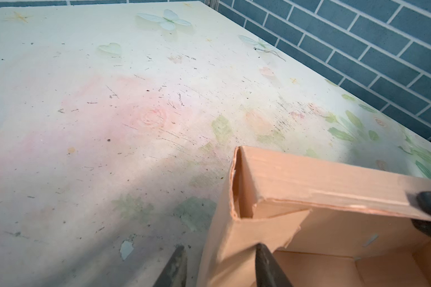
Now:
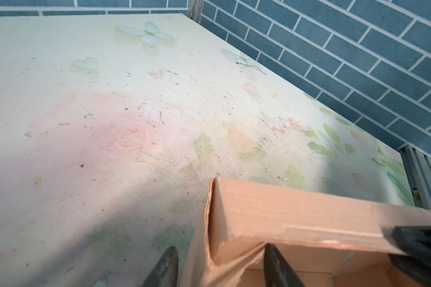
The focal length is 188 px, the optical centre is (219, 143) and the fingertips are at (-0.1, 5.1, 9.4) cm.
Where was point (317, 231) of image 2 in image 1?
[344, 197]
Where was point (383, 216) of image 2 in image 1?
[411, 187]
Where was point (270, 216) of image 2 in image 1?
[297, 182]
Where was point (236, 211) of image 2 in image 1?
[263, 176]
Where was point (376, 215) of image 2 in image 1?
[404, 186]
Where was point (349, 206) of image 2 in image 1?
[375, 176]
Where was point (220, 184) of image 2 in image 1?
[246, 152]
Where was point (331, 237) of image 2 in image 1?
[358, 203]
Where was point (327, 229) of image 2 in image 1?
[353, 196]
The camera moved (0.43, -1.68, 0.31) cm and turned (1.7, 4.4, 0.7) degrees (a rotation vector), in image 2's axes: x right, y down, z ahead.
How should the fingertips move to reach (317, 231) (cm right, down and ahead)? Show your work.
In image 1: (344, 197)
Lens distortion: small, but non-square pixels can throw off triangulation
Estimated depth ≈ 9.1 cm
Right of the camera ≈ 4.7 cm
Down from the camera ≈ 3.9 cm
Offset = (right, down, depth) - fingertips = (4.7, 3.9, 9.1) - (-0.1, 5.1, 9.4) = (4.8, -1.2, -0.3) cm
Is that point where the fingertips would close? maybe
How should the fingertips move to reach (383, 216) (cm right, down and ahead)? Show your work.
In image 1: (411, 187)
Lens distortion: small
With the camera's turn undone = (411, 187) rotated by (-1.7, -4.4, -0.7) degrees = (385, 187)
Parallax in y = 187 - 216 = -29 px
Pixels from centre = 187 - 143 = 44 px
Depth = (focal length · move down - pixels from centre · move ahead) / parallax = (188 · (-1.68) - 44 · 0.31) / (-29) = (-315.84 - 13.64) / (-29) = -329.48 / (-29) = 11.4 cm
Right of the camera ≈ 10.0 cm
Down from the camera ≈ 4.1 cm
Offset = (right, down, depth) - fingertips = (10.0, 4.1, 11.4) - (-0.1, 5.1, 9.4) = (10.1, -1.0, 2.0) cm
Is that point where the fingertips would close? no
